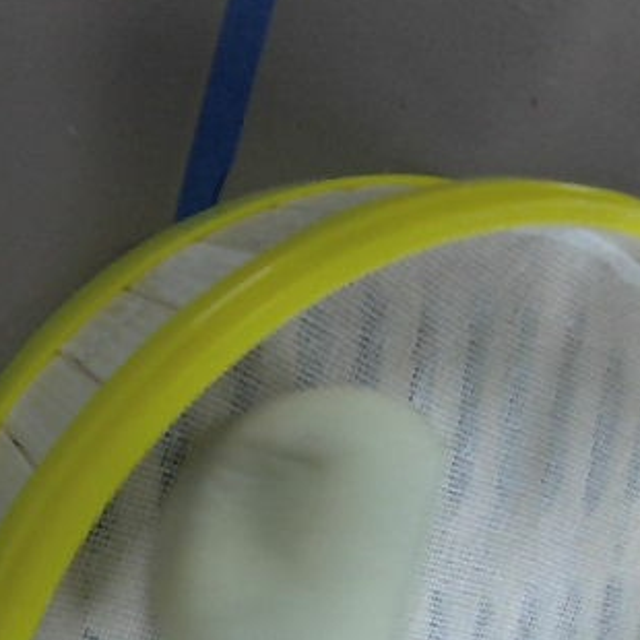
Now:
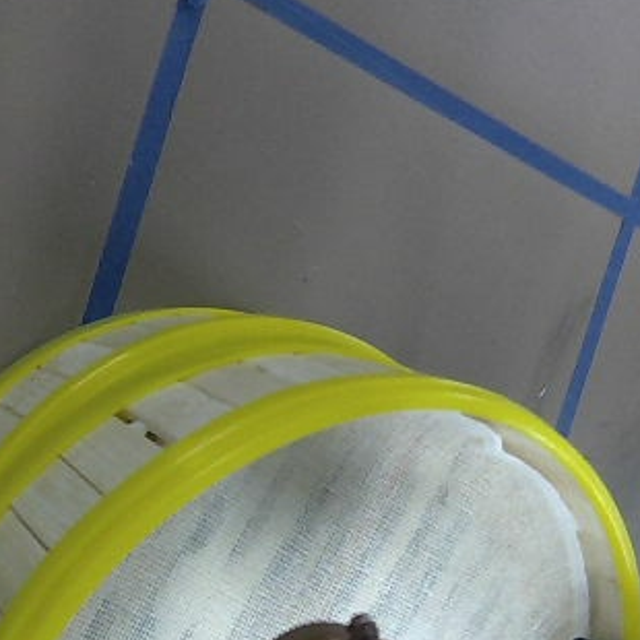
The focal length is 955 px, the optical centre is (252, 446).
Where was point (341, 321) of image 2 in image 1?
[583, 169]
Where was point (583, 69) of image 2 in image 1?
out of view
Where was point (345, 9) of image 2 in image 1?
out of view
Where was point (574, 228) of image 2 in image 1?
out of view
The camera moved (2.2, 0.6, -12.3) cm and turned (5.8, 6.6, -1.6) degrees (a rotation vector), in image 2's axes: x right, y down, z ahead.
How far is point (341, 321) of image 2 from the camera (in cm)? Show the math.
Match in image 1: (583, 169)
Lens distortion: small
Corrected for the turn = (583, 169) rotated by (-5.8, -6.6, 1.6) degrees = (464, 286)
Disparity in x = 464 − 341 = 123 px
Pixels from centre = 464 − 252 = 212 px
Depth = (focal length × move right − pixels from centre × move ahead) / disparity = (955 × 2.2 − 212 × (-12.3)) / 123 = (2101 − (-2607.6)) / 123 = 4708.6 / 123 = 38.3 cm
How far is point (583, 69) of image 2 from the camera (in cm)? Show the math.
Match in image 1: out of view, so can't triangulate
Estimated depth ≈ 42.1 cm
